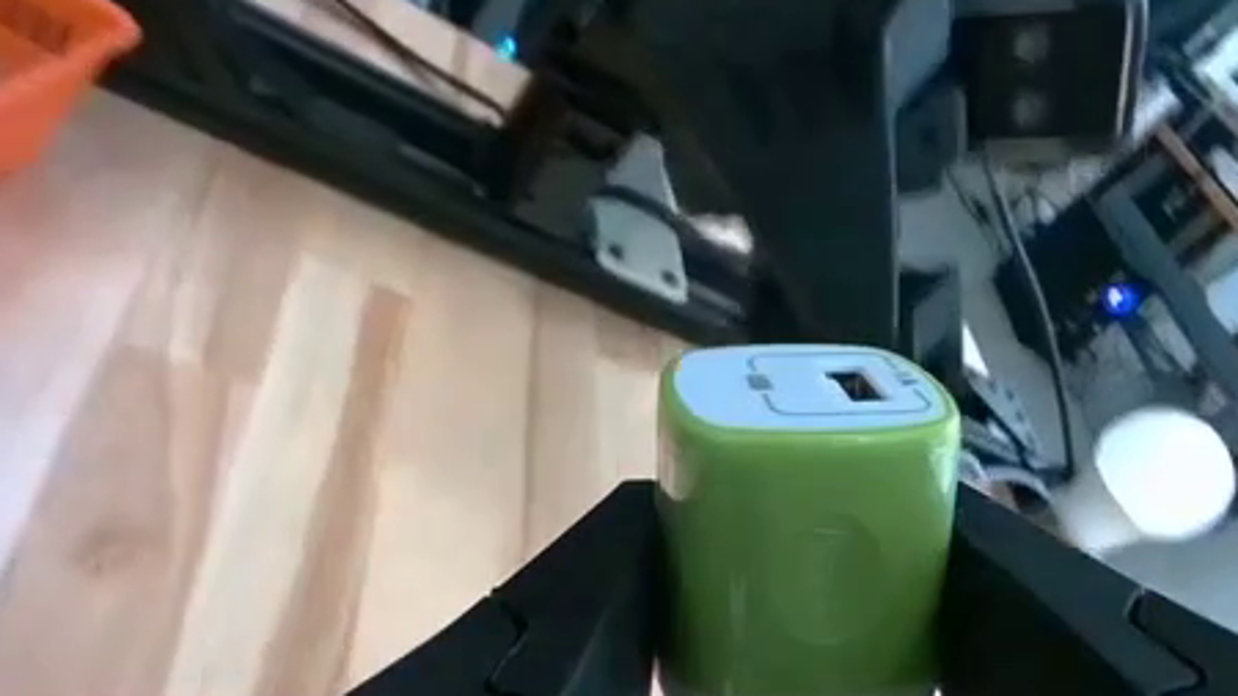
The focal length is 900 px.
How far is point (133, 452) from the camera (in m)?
0.254
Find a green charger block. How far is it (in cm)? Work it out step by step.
Pixel: (807, 535)
Edges: (666, 550), (946, 567)
Apparent size = √((946 - 666)² + (567 - 550)²) = 281 px
Physical size ≈ 2.7 cm
Distance = focal length · physical size / apparent size = 900 · 2.7 / 281 = 8.6 cm
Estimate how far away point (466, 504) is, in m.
0.315
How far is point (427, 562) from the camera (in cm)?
29.1
